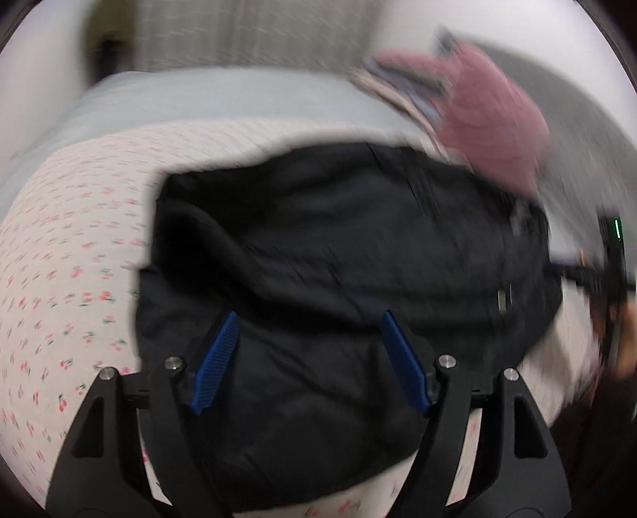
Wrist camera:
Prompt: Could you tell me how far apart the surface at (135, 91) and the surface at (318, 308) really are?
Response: Just about 122.5 centimeters.

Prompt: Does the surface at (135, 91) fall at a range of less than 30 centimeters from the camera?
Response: no

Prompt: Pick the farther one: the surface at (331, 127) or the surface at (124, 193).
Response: The surface at (331, 127), by depth.

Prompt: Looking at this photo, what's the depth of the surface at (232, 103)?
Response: 61.2 centimeters from the camera.

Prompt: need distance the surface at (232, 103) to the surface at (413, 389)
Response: They're about 79.1 centimeters apart.

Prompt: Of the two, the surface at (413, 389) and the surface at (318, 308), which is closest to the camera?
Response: Should be the surface at (413, 389).

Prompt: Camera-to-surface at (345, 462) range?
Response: Approximately 12.8 centimeters.

